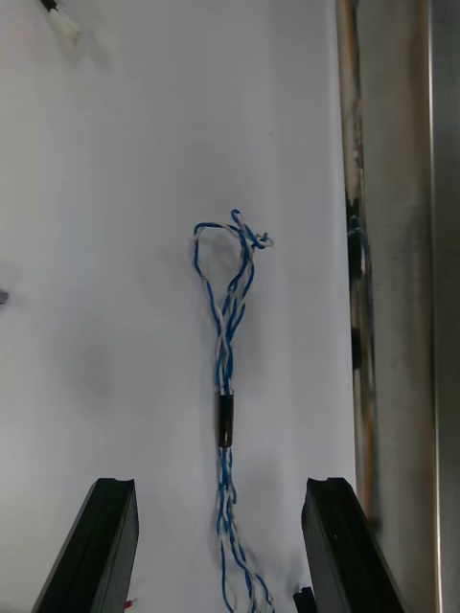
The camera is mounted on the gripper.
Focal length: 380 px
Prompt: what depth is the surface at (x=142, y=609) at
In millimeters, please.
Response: About 145 mm.

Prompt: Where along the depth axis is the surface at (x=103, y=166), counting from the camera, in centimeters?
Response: About 11.9 cm.

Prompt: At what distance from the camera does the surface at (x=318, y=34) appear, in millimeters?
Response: About 122 mm.

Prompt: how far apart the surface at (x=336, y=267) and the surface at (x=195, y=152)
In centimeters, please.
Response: About 6.2 cm.

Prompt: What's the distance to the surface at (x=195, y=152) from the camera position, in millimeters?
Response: About 122 mm.

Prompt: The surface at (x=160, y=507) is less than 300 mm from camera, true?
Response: Yes.

